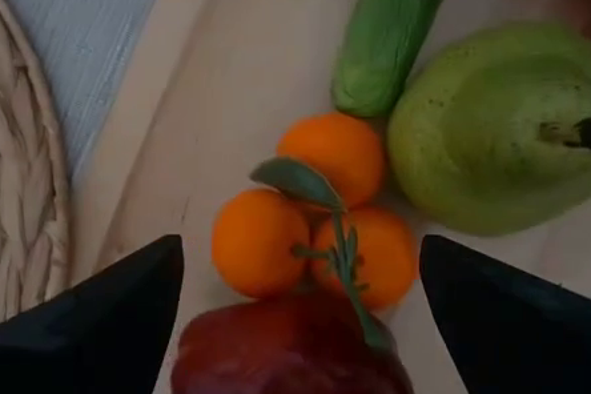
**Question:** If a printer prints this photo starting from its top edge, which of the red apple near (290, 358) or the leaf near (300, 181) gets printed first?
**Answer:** the leaf

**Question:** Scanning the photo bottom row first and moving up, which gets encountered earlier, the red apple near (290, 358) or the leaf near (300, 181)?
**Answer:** the red apple

